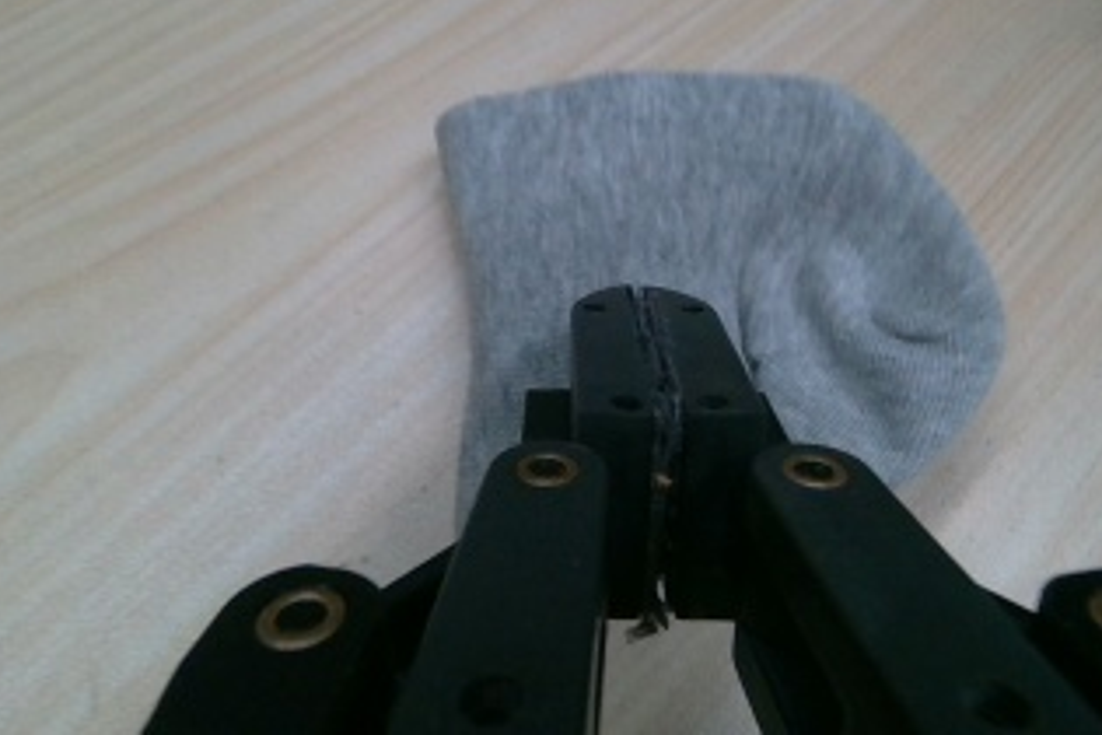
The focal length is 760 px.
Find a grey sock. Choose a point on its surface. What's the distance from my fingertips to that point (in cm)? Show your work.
Where the fingertips would meet: at (638, 365), depth ≈ 11.4 cm
Grey sock: at (725, 187), depth ≈ 11.8 cm
Forward = object depth - fingertip depth = 11.8 - 11.4 = 0.4 cm
Right of the fingertips ≈ 1.4 cm
Down from the fingertips ≈ -2.7 cm
Total distance = √(forward² + right² + down²) = √(0.4² + 1.4² + (-2.7)²) = 3.1 cm
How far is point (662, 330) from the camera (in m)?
0.091
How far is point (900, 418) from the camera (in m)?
0.102
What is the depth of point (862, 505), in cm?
6.6
